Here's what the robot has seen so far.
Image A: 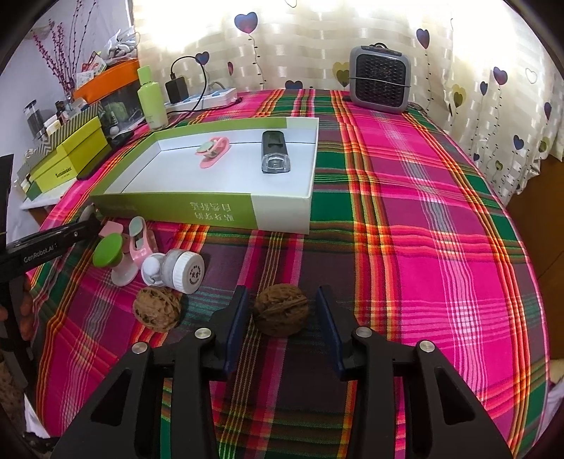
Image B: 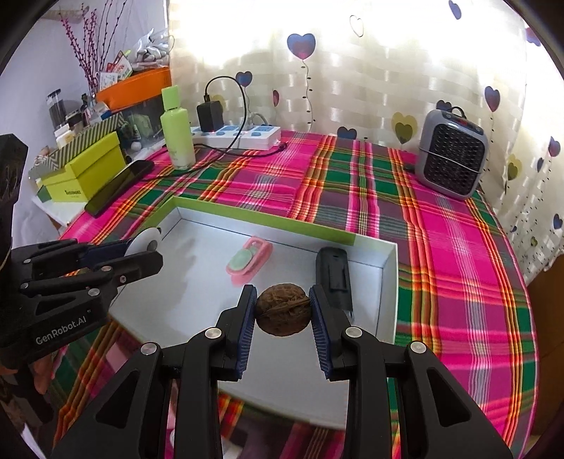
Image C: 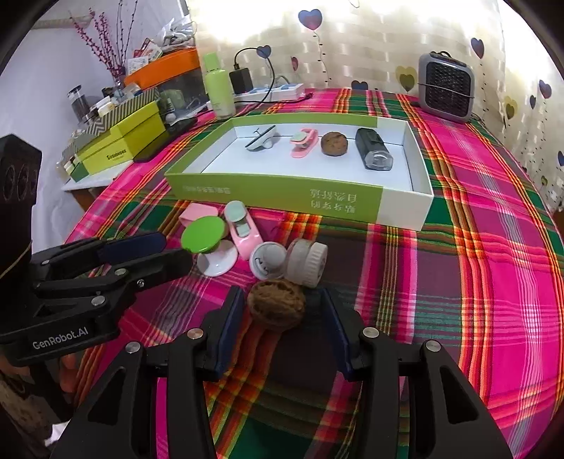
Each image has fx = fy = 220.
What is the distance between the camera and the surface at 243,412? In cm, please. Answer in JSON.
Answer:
{"answer_cm": 8.8}
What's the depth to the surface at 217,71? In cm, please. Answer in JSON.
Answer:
{"answer_cm": 32.4}
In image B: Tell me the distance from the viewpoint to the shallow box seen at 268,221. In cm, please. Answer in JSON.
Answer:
{"answer_cm": 20.1}
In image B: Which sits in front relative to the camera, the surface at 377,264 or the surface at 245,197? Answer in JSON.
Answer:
{"answer": "surface at 377,264"}
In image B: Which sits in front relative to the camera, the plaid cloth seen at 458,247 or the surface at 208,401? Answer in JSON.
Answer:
{"answer": "surface at 208,401"}
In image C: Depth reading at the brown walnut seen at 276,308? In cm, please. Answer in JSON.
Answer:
{"answer_cm": 10.4}
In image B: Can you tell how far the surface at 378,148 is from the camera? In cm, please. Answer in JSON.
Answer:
{"answer_cm": 39.1}
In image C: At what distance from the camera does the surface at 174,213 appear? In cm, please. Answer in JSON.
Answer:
{"answer_cm": 20.9}
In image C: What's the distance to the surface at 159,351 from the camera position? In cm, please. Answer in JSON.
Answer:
{"answer_cm": 6.8}
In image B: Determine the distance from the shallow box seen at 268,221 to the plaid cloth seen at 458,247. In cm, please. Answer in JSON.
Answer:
{"answer_cm": 23.3}
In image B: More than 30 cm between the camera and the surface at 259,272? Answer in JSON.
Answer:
{"answer": false}
